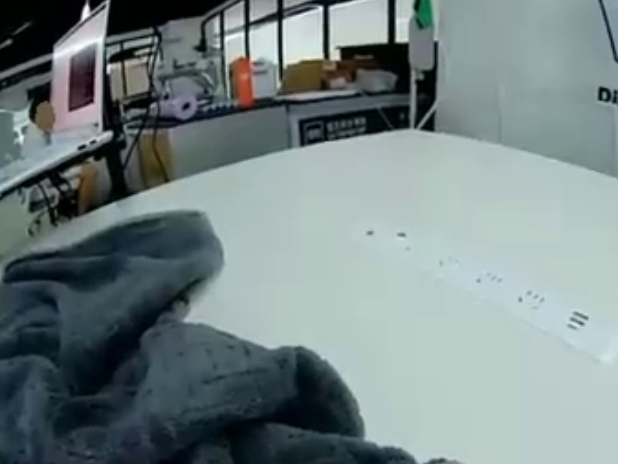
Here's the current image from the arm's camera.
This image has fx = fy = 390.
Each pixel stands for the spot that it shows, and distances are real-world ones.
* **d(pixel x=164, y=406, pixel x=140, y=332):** 0.118 m
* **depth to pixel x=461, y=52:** 2.465 m
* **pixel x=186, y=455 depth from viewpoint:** 0.148 m
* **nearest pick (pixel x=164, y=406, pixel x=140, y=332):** pixel x=164, y=406
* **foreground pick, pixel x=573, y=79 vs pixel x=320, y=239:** pixel x=320, y=239
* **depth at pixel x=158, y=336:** 0.249 m
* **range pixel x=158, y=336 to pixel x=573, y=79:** 2.744 m
